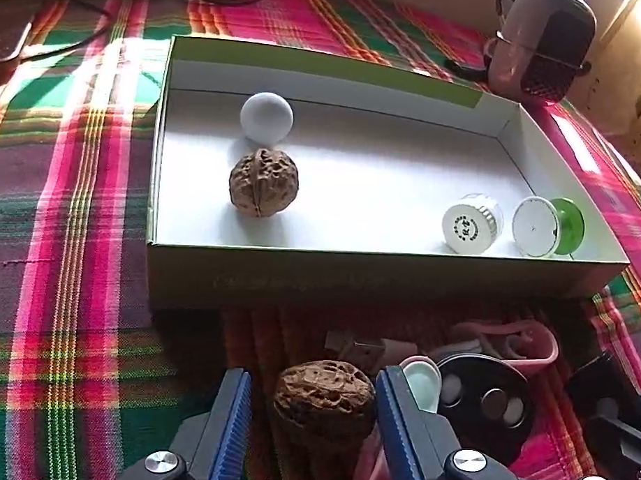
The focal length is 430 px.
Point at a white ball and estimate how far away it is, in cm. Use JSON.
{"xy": [267, 117], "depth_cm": 19.8}
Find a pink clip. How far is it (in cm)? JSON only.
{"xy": [512, 340], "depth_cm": 16.3}
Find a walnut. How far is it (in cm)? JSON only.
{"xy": [325, 405], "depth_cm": 11.4}
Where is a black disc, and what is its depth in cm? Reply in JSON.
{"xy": [485, 410], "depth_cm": 13.4}
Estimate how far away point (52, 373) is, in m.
0.118
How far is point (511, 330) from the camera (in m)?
0.164
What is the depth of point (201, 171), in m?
0.187
